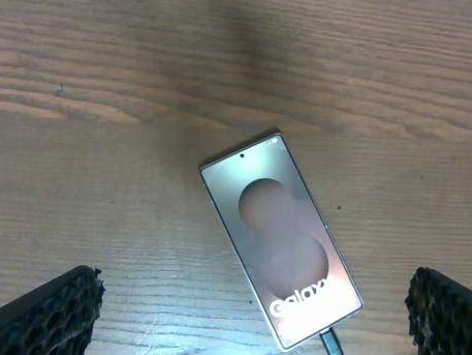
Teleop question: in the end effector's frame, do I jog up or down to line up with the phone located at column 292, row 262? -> Shift down.
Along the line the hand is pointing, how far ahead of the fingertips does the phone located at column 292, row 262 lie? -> About 14.1 cm, forward only.
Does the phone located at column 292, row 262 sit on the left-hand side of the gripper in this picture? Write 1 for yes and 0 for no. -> 0
